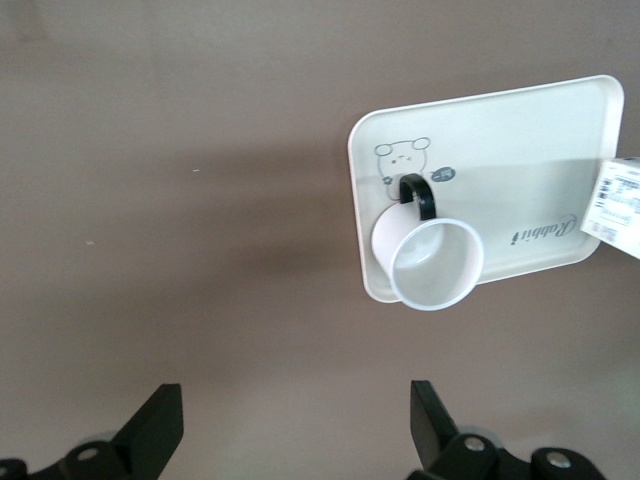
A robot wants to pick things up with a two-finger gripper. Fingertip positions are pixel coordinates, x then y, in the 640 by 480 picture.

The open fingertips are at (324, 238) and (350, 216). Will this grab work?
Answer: No

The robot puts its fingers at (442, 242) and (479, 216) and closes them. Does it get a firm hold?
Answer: Yes

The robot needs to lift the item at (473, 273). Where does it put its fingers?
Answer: [[376, 286], [399, 265]]

